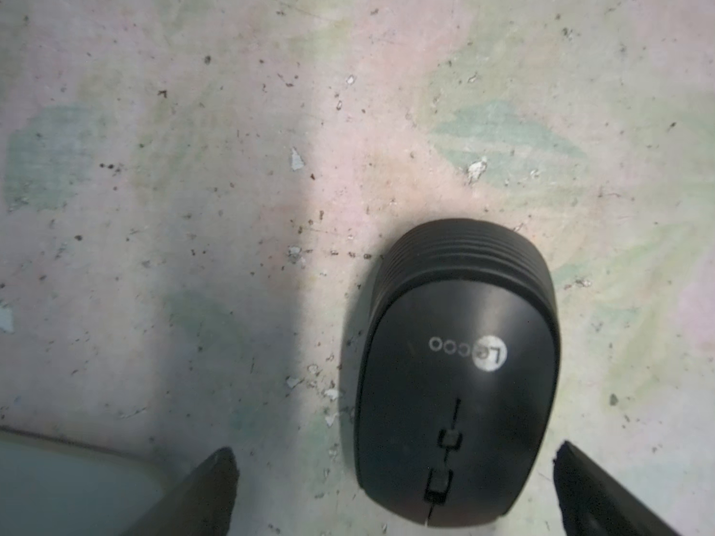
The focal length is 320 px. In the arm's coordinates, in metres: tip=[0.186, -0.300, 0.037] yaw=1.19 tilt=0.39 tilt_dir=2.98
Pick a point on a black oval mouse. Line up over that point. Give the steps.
Black oval mouse: pixel (458, 376)
Spot straight below the gripper: (395, 451)
Gap right in the picture ≈ 0.017 m
Gap up in the picture ≈ 0.025 m
Picture right, in the arm's axes = (cos(yaw), sin(yaw)) = (cos(1.19), sin(1.19)) = (0.372, 0.928)
Picture up, in the arm's axes = (-sin(yaw), cos(yaw)) = (-0.928, 0.372)
Move = gap right × picture right + gap up × picture up = 0.017 × (0.372, 0.928) + 0.025 × (-0.928, 0.372) = (-0.017, 0.025) m
Target = tip + move = (0.186, -0.300) + (-0.017, 0.025) = (0.169, -0.275) m
Distance to move = √((-0.017)² + 0.025²) = 0.030 m
Lined up before the move (within 0.02 m)? 0.030 ≥ 0.02, so no
